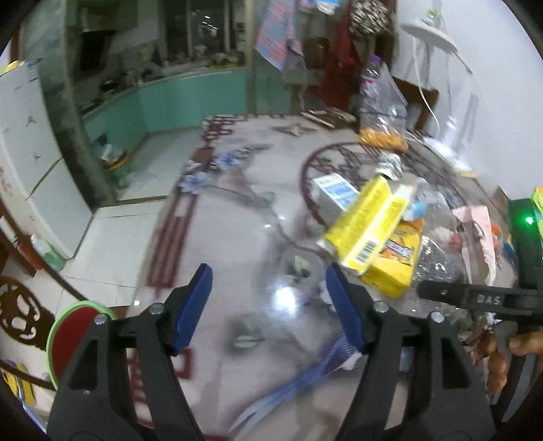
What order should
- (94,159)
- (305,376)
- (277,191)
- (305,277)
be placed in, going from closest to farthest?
(305,376) < (305,277) < (277,191) < (94,159)

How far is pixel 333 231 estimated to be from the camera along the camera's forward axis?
0.238 m

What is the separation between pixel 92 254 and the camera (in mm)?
1053

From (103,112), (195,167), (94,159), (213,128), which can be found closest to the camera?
(195,167)

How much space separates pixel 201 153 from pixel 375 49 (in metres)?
1.111

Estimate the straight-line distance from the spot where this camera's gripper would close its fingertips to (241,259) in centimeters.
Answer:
12.6

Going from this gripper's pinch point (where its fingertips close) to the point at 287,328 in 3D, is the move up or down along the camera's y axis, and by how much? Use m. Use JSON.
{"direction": "down", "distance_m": 0.083}

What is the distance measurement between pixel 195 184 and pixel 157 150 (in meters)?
2.124

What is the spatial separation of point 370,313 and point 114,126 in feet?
7.801

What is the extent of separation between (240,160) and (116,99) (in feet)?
7.056

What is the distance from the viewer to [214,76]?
78.18 inches

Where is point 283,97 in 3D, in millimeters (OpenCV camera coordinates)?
(75, -669, 1081)

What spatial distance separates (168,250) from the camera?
255 mm

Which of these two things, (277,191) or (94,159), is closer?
(277,191)

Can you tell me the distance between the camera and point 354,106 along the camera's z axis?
1.054 meters

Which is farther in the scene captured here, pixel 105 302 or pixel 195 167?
pixel 105 302

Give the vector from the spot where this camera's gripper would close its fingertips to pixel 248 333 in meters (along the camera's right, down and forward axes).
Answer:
(-0.022, 0.086, 0.055)

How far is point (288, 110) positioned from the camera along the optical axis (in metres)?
1.130

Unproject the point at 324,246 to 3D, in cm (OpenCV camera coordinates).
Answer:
(7.0, 4.3, 26.5)

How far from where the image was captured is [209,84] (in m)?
2.045

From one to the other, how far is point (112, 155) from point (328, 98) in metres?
1.729

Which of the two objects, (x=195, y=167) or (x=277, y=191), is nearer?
(x=277, y=191)

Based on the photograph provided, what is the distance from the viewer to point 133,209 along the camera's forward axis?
4.463ft

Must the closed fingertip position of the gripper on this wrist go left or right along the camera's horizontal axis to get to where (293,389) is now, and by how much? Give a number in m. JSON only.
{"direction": "right", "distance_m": 0.021}

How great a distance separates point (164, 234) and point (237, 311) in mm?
155

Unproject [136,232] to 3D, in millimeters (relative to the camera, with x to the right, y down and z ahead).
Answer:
(-914, 129, 1212)

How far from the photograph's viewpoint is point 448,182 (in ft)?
1.301
